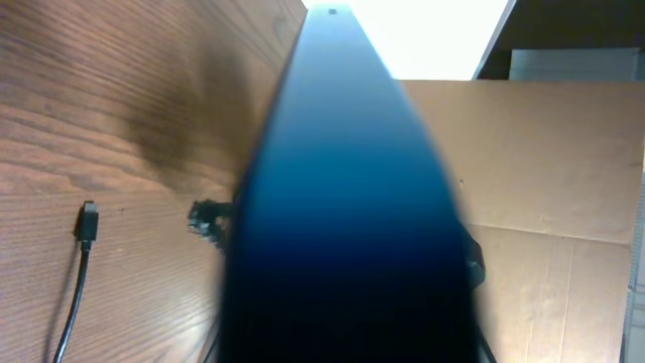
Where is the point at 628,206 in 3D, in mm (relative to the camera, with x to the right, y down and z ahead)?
(771, 61, 824)

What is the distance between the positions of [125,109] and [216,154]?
5.49 inches

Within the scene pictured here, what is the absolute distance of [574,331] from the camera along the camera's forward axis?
86.4 centimetres

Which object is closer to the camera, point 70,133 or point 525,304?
point 70,133

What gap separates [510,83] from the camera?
899 mm

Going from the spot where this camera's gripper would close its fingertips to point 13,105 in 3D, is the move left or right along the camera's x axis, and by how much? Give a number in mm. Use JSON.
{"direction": "left", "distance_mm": 192}

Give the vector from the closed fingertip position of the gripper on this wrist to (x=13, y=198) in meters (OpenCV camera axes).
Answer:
(-0.198, -0.023, 0.112)

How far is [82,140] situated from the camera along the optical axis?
0.244m

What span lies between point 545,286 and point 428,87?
64.3cm

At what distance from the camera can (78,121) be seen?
24.0 centimetres

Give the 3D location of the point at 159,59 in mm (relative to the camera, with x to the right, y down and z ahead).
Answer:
(-156, -115, 307)

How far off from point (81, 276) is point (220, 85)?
9.93 inches

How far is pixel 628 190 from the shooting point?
822 mm

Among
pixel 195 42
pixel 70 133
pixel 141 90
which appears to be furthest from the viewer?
pixel 195 42

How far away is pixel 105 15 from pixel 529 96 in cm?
96.9

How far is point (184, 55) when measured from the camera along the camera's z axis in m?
0.338

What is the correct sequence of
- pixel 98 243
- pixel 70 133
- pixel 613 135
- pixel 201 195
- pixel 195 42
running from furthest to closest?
pixel 613 135, pixel 201 195, pixel 195 42, pixel 98 243, pixel 70 133

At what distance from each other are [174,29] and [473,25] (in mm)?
558

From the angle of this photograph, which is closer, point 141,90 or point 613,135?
point 141,90

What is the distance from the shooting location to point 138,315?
0.317 meters

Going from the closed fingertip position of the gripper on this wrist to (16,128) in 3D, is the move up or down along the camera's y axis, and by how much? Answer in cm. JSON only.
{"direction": "up", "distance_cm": 6.7}

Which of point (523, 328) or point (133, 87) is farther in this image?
point (523, 328)

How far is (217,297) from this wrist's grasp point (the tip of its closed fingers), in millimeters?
405

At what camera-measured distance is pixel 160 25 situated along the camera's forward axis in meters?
0.303

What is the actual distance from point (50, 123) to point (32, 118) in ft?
0.036

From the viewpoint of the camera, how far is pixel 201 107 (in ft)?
1.219

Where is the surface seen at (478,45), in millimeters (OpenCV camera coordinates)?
(336, -299, 714)
